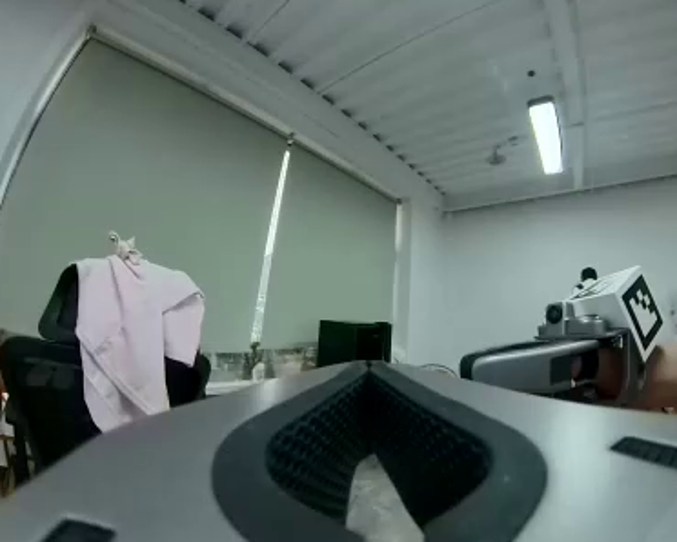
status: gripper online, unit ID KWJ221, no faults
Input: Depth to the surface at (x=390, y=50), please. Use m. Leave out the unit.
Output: 1.54
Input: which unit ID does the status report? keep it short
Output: KWJ221
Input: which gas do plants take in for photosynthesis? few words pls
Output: Carbon dioxide
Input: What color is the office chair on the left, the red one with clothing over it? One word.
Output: Black
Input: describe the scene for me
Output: A room with a white ribbed ceiling, a lit ceiling lamp and large roller blinds pulled down over the windows. On the left, a black office chair has a pale cloth item draped over it, and on the right there's a grey device with a white cube carrying a black square marker. A grey gripper body with a dark textured opening fills the foreground.
